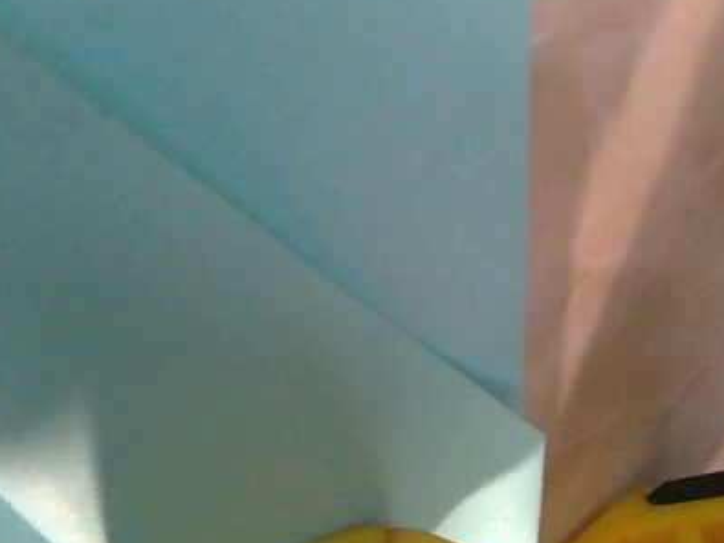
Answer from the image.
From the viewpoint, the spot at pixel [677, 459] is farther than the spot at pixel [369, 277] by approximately 57 mm.
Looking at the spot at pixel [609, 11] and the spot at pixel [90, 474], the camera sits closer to the spot at pixel [90, 474].
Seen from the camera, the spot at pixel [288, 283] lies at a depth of 72 mm.
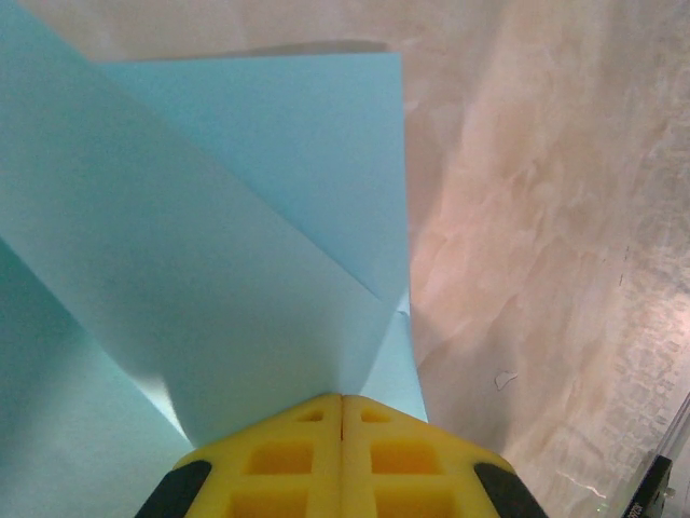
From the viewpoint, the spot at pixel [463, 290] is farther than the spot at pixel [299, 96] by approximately 47 mm.
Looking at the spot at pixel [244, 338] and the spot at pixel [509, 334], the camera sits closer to the spot at pixel [244, 338].
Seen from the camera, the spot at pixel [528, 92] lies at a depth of 123 mm.
